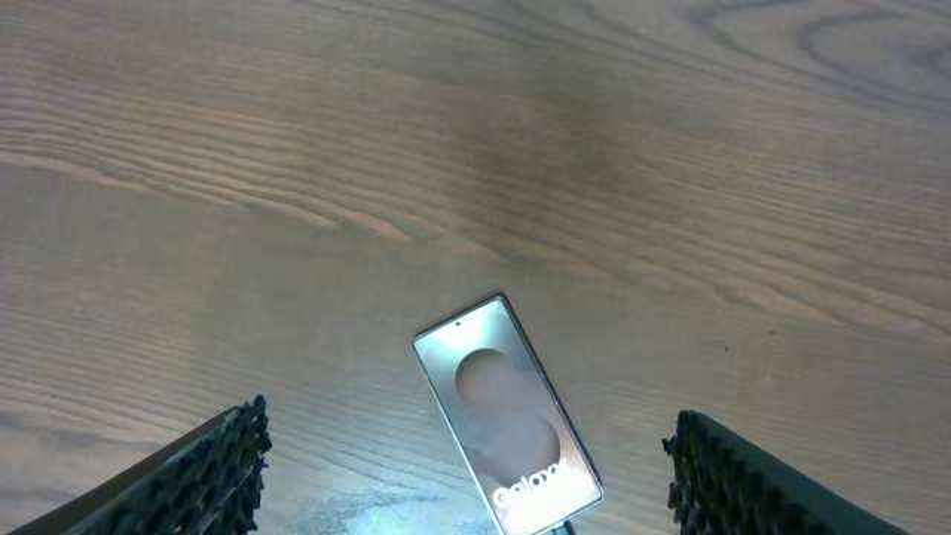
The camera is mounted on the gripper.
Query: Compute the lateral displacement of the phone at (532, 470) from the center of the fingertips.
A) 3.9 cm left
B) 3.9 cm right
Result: B
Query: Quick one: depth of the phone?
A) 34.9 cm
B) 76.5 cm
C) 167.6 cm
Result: A
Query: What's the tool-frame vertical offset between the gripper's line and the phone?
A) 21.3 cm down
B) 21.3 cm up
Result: A
